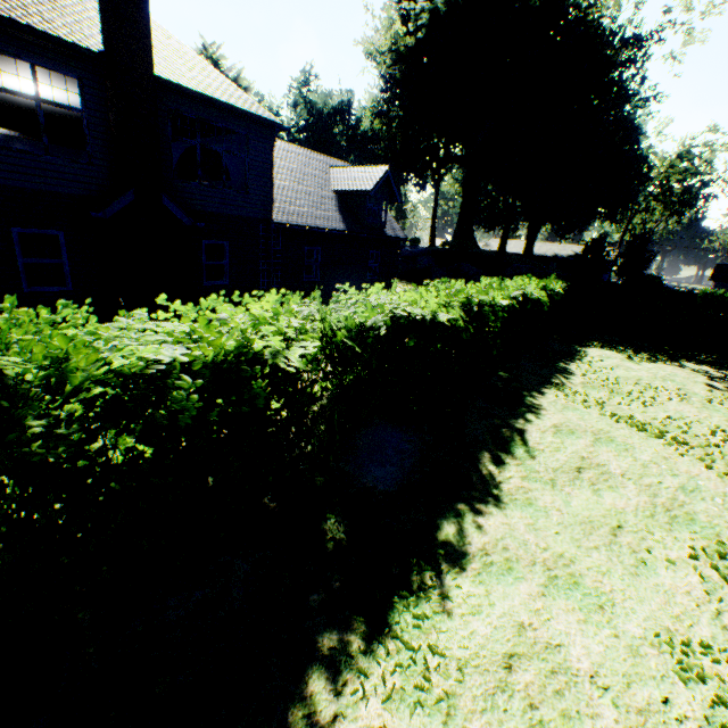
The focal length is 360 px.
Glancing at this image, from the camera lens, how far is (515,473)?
6.16 m

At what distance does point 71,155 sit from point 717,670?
35.5 meters

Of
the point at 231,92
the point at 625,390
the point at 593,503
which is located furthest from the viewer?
the point at 231,92

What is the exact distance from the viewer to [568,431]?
7.33m

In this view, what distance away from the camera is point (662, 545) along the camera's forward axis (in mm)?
4949

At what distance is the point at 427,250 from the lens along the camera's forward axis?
1396 inches

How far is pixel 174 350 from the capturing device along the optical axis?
9.95 ft

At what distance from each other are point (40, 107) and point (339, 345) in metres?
10.3

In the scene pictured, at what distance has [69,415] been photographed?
271cm

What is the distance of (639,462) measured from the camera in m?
6.57

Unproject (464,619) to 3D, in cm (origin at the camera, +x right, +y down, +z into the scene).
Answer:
(101, 257, 367)

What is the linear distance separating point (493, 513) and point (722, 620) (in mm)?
2440

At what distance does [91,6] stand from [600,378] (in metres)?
18.4

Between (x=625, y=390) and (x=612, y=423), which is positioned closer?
(x=612, y=423)

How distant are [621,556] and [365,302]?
4923 mm

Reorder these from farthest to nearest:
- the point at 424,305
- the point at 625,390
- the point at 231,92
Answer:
the point at 231,92 → the point at 625,390 → the point at 424,305

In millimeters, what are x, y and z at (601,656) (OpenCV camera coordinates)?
(2177, 2689, 3342)

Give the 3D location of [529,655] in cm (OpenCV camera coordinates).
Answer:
(152, 269, 335)

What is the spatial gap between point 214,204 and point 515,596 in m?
14.0

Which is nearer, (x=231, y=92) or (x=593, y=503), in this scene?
(x=593, y=503)

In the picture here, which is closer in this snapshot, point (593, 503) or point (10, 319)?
point (10, 319)

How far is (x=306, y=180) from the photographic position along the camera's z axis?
62.0 feet

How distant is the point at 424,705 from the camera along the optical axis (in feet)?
9.79
